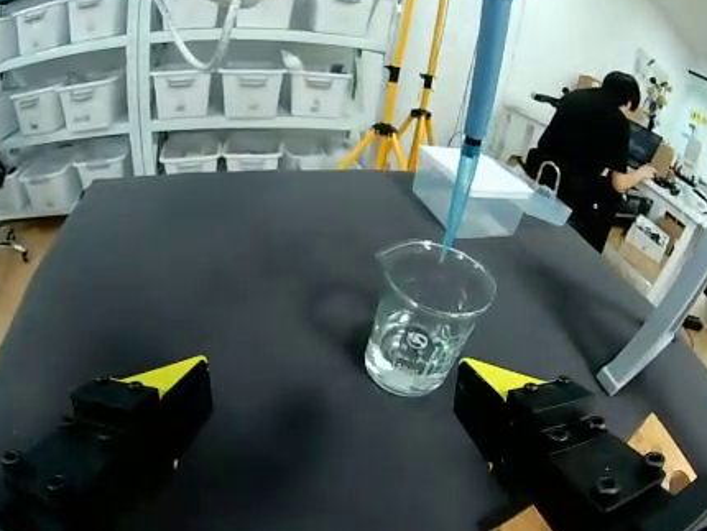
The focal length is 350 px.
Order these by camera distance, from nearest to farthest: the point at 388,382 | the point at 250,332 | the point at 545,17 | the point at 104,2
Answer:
1. the point at 388,382
2. the point at 250,332
3. the point at 104,2
4. the point at 545,17

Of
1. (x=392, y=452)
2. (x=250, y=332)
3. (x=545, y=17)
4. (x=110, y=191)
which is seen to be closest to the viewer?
(x=392, y=452)

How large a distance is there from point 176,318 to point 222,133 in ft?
5.62

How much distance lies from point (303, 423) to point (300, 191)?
0.973 feet

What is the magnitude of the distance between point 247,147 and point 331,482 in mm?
1836

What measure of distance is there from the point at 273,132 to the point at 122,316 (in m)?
1.74

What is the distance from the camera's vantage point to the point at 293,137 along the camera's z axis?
1824 mm

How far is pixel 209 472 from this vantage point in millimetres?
150

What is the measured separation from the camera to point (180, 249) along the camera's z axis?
295 mm

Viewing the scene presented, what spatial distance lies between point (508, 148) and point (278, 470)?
277.3 cm

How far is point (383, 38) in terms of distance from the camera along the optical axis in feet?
5.27

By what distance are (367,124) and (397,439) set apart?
1690mm

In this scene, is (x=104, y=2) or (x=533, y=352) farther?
(x=104, y=2)

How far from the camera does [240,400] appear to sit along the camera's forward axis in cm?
19.2

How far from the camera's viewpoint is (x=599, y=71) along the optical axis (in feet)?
7.77

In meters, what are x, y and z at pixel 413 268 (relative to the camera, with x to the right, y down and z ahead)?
(0.034, 0.002, 0.195)

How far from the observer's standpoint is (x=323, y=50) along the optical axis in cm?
165.5

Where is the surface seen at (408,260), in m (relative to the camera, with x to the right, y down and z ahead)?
(0.031, -0.003, 0.196)

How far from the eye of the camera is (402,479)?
0.17m

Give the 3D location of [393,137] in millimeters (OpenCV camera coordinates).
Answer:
(196, -606, 1564)

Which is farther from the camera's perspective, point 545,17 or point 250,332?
point 545,17

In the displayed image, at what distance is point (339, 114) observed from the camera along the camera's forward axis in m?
1.57

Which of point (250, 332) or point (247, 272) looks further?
point (247, 272)
